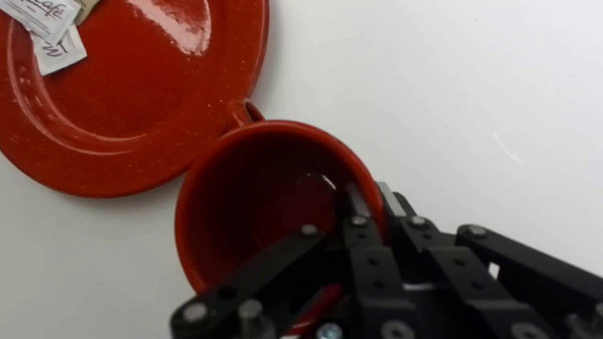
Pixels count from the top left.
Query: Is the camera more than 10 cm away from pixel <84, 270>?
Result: yes
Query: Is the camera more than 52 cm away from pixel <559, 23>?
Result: no
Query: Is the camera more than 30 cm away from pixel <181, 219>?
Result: no
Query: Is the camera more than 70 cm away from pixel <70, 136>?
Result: no
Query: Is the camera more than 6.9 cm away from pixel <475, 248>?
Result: yes
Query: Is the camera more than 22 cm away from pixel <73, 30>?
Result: yes
